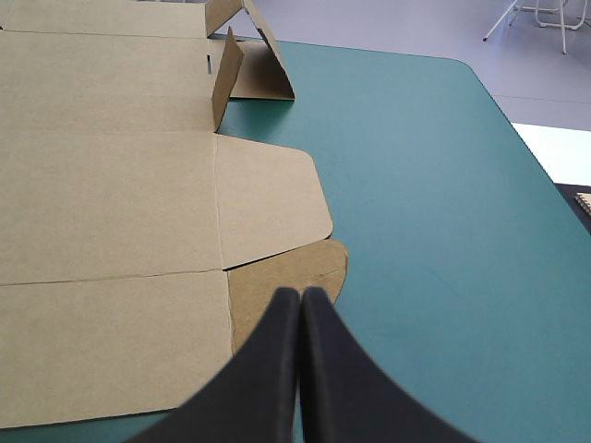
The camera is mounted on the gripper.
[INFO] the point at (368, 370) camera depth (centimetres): 8.0
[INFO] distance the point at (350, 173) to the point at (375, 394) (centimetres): 39.7
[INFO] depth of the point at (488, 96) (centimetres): 64.2
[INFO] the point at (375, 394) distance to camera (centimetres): 7.3
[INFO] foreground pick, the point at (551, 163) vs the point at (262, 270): point at (262, 270)
